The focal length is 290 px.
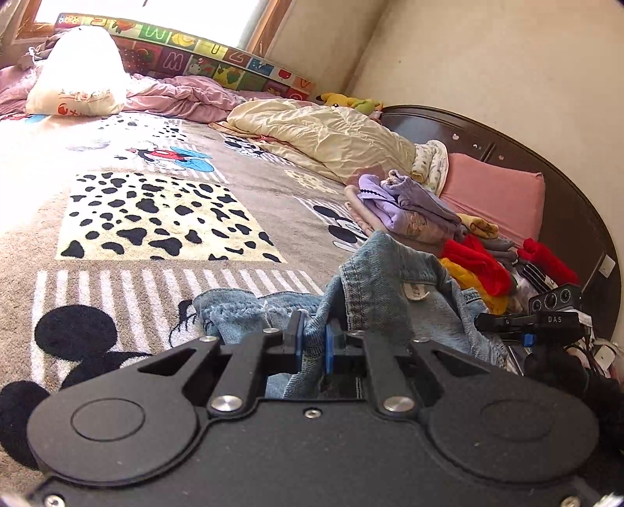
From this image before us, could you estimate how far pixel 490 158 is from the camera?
1.157 metres

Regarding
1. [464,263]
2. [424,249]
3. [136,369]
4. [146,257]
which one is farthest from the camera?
[424,249]

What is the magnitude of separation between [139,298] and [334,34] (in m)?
2.065

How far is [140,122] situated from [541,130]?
5.572 ft

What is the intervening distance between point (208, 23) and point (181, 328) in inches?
70.14

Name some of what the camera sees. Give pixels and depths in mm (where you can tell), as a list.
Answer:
- grey plush cartoon-mouse blanket [129, 234]: 302 mm
- dark wooden headboard [566, 187]

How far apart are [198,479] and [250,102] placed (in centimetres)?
128.4

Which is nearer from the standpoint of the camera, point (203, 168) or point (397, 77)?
point (203, 168)

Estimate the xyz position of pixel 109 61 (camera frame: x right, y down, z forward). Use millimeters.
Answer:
(-706, -655, 651)

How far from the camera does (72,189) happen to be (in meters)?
0.321

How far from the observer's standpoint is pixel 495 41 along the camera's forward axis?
3.557 ft

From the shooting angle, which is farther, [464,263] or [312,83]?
[312,83]

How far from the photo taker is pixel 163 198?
1.338ft

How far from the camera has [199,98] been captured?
1.091 meters

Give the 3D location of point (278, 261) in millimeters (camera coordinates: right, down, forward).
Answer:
(-49, 14, 403)

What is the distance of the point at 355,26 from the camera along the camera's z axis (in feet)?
5.303

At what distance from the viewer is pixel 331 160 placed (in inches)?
39.96

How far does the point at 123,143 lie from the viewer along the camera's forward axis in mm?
559
